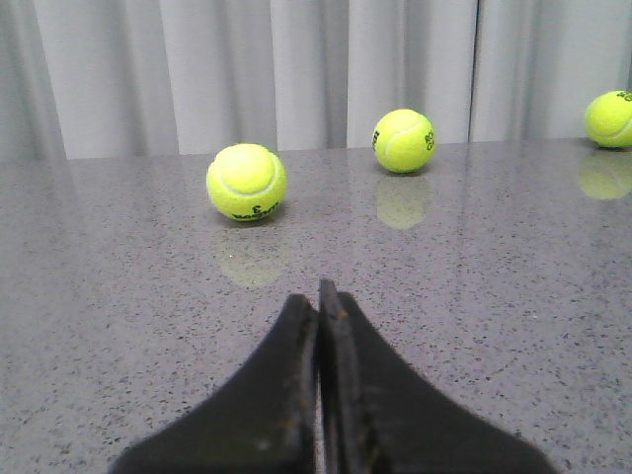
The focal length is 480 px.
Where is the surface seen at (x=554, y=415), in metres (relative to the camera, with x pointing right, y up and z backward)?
(0.100, -0.084, -0.205)

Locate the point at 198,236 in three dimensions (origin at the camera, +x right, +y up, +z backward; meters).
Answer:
(-0.099, -0.018, -0.408)

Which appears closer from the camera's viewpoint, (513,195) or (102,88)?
(513,195)

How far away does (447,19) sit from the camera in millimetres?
602

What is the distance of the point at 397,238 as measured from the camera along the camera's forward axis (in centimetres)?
37.9

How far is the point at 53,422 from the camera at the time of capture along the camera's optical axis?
0.22 m

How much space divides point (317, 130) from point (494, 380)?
47.6 centimetres

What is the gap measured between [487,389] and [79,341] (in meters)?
0.22

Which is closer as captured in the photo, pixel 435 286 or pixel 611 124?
pixel 435 286

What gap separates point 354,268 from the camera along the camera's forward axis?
1.107 ft

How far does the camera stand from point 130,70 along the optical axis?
2.113ft

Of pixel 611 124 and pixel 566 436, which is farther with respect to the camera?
pixel 611 124

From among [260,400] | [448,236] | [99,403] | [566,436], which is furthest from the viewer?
[448,236]

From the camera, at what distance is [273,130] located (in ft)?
2.17

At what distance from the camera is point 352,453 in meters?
0.07

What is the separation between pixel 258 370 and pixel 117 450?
0.519 ft

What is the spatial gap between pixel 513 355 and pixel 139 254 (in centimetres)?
28.0

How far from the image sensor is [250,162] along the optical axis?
399mm

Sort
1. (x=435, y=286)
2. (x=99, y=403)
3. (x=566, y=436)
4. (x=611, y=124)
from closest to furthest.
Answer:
(x=566, y=436) < (x=99, y=403) < (x=435, y=286) < (x=611, y=124)

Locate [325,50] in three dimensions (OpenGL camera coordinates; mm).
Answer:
(11, 210, -621)

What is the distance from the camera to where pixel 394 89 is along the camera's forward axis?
63.9cm

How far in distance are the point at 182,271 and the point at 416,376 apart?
0.30 metres

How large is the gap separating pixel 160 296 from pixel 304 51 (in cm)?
40.2
